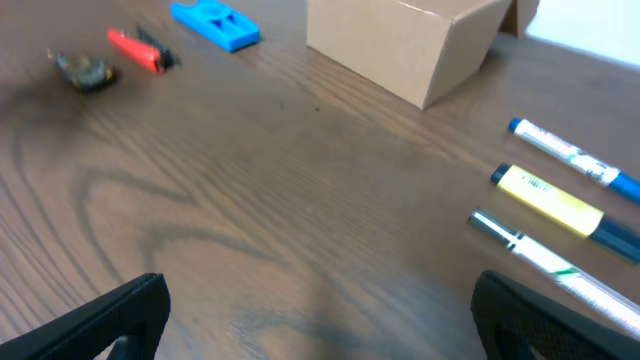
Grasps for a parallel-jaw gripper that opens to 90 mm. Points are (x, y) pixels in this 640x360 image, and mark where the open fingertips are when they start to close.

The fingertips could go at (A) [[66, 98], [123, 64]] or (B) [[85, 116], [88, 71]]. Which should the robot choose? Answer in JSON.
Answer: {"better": "A", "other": "finger_hits_object"}

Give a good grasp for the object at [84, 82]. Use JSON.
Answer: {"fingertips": [[50, 79], [125, 70]]}

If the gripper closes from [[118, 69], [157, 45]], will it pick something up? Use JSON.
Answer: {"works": true}

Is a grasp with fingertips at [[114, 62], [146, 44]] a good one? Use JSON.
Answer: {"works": true}

